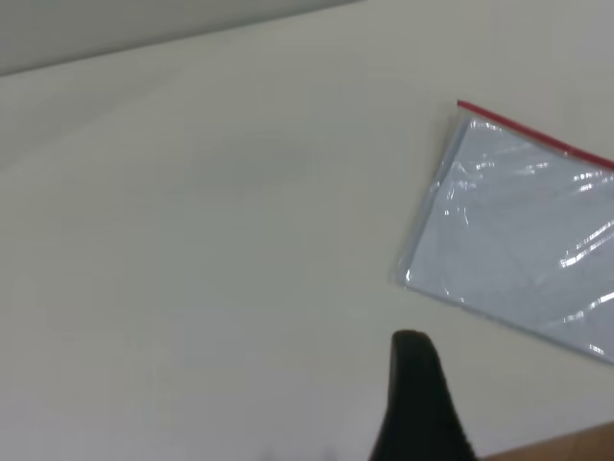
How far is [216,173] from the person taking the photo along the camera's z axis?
0.680 meters

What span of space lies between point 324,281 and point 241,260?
9.4cm

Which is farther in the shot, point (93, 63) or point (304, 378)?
point (93, 63)

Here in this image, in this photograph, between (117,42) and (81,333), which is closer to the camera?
(81,333)

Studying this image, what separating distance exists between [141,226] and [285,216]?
0.525ft

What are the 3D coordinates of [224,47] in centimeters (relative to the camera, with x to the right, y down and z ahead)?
(-11.1, -23.8, 74.1)

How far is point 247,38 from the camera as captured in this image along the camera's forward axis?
74.5 cm

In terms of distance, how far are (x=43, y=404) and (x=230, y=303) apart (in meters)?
0.206

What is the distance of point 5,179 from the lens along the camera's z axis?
67.5 cm

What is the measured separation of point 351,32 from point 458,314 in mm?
378

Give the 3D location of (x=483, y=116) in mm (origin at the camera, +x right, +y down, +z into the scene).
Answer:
(202, -144, 705)

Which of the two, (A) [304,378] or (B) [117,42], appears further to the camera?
(B) [117,42]

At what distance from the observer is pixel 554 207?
664 millimetres

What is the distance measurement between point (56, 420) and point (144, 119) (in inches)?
13.64

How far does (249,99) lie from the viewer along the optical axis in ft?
2.343

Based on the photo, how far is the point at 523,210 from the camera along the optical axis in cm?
66.1

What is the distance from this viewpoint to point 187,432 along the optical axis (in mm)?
580

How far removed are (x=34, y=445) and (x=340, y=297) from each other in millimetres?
333

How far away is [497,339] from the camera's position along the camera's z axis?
2.037 ft

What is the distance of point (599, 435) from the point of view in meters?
0.595

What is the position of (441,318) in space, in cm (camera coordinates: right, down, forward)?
(13.7, 8.6, 62.7)
